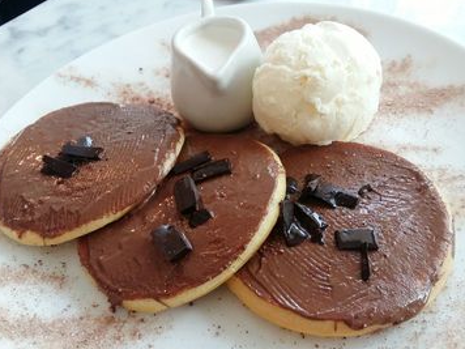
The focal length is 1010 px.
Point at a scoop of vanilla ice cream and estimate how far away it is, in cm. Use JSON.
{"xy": [318, 85], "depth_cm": 46.4}
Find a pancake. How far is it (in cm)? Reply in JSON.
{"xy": [335, 271], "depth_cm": 41.8}
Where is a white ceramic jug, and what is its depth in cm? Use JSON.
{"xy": [214, 71], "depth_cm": 47.4}
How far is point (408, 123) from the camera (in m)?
0.506
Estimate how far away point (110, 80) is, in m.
0.546
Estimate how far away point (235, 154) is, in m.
0.466
